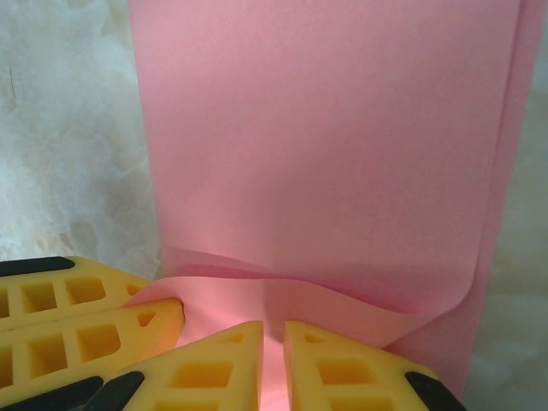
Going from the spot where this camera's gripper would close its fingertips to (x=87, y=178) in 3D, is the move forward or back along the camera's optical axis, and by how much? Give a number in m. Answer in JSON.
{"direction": "forward", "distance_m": 0.043}

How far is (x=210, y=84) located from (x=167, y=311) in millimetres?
67

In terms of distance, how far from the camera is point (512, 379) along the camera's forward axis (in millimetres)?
62

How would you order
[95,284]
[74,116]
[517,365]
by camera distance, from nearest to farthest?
[517,365] < [95,284] < [74,116]

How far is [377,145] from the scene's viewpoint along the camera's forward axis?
2.55 inches

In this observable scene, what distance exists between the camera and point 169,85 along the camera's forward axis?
3.72 inches

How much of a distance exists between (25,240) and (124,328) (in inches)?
6.16

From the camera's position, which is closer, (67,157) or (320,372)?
(320,372)

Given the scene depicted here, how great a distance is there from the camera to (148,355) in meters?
0.09

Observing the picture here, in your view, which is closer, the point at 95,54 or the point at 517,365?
the point at 517,365

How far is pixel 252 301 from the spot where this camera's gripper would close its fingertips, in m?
0.01

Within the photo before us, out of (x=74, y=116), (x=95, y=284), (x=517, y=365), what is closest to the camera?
(x=517, y=365)

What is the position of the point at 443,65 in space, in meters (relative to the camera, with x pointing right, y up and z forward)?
(0.028, 0.024, 0.055)

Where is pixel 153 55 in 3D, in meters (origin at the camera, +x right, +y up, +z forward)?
(-0.034, 0.044, 0.095)

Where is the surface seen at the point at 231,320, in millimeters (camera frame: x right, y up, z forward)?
(-13, -33, 101)

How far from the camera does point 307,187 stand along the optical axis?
0.08 meters

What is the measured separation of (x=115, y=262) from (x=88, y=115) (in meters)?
0.06

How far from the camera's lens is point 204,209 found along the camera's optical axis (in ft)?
0.32

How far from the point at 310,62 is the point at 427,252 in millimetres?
44

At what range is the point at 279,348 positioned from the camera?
94 millimetres

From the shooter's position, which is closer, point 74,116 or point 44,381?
point 44,381

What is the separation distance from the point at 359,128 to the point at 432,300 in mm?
37

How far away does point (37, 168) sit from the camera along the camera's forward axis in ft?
0.54

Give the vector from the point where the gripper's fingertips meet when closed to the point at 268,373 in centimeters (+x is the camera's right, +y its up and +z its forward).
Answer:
(-0.2, -1.3, 0.5)

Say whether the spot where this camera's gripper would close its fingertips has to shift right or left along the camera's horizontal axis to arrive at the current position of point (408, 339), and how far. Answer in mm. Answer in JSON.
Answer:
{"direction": "right", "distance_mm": 28}

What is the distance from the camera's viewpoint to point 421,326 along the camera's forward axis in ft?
0.23

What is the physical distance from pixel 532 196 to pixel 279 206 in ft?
0.16
